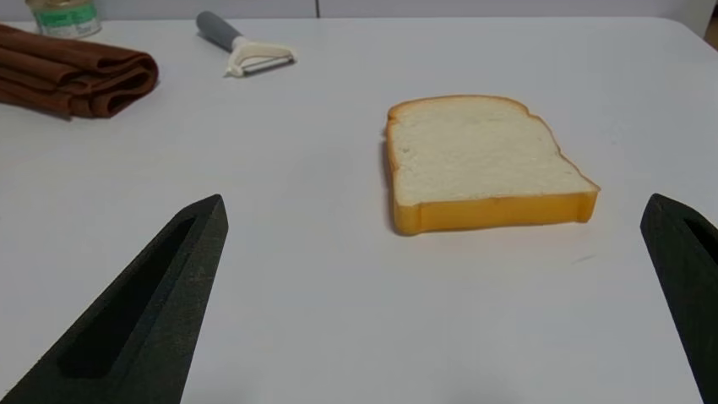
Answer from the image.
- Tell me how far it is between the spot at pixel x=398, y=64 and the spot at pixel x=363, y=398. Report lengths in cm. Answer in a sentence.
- The spot at pixel x=398, y=64 and the spot at pixel x=363, y=398 sit about 36.6 centimeters from each other.
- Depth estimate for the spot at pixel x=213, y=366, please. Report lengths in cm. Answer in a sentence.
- Relative to the camera, the spot at pixel x=213, y=366 sits at a depth of 23.4 centimeters.
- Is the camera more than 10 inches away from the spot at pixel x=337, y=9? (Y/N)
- Y
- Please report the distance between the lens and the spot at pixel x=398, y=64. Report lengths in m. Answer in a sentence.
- The range from the camera to the spot at pixel x=398, y=64 is 0.517 meters.
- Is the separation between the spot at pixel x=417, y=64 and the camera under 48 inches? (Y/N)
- Y
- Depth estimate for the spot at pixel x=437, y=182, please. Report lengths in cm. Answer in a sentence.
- From the lens, the spot at pixel x=437, y=182 is about 30.3 centimeters away.
